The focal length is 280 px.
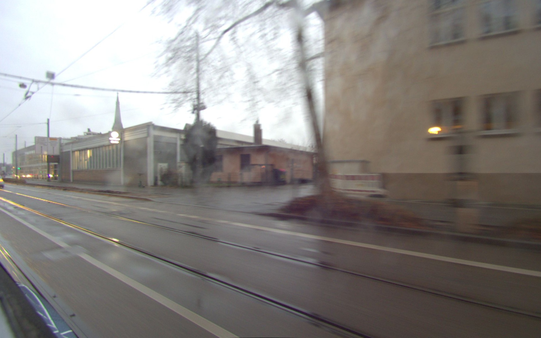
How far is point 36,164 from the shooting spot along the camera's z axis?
2213 inches

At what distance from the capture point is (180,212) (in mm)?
10167

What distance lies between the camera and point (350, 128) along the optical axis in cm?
2086

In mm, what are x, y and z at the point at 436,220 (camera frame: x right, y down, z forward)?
(4478, 1353, 7416)

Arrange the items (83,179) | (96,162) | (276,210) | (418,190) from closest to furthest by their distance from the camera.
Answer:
(276,210), (418,190), (96,162), (83,179)

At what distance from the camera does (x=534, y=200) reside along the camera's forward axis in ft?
33.4

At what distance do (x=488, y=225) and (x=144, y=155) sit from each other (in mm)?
26412

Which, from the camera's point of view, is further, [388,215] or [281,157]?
[281,157]

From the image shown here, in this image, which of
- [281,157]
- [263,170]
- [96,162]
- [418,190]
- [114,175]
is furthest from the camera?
[96,162]

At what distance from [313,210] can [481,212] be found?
282 inches

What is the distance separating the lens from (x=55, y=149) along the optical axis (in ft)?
143

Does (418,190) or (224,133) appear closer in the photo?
(418,190)

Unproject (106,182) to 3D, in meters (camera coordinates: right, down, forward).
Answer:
(-18.69, 1.70, 32.95)

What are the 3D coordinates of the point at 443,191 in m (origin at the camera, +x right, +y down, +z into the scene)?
(7.29, 0.95, 11.53)

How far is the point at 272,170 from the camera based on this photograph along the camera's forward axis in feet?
79.4

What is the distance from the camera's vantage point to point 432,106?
11.9 meters

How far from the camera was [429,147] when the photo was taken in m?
11.8

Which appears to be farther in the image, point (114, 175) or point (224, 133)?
point (224, 133)

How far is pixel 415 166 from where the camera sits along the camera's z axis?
39.4 ft

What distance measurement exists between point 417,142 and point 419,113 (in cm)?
120

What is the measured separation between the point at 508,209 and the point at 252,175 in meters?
17.7

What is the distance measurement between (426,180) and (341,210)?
599 cm

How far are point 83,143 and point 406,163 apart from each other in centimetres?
4074
